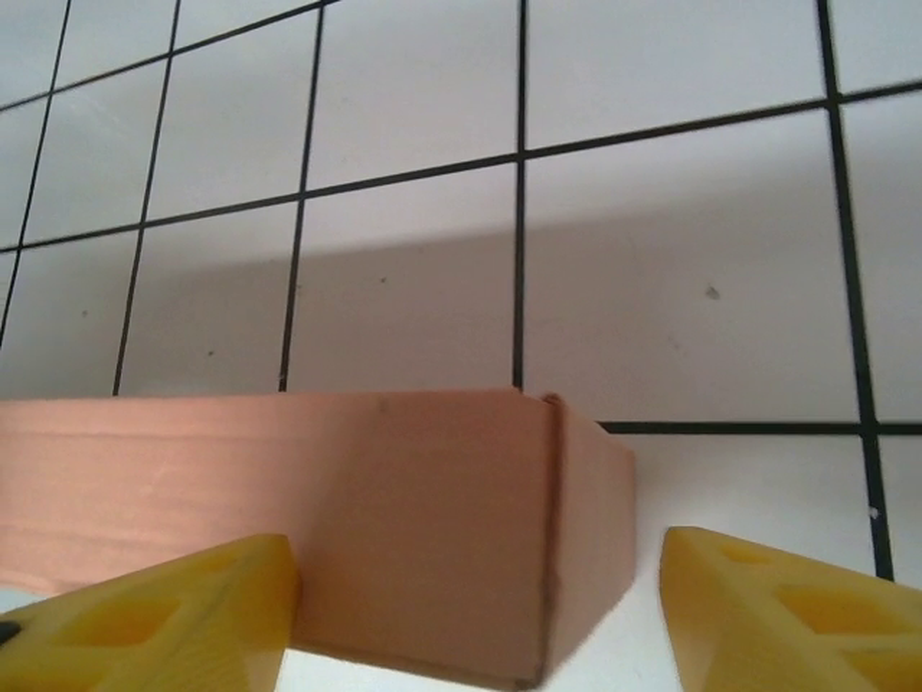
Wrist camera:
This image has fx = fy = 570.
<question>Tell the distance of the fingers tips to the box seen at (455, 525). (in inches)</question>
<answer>0.5 inches</answer>
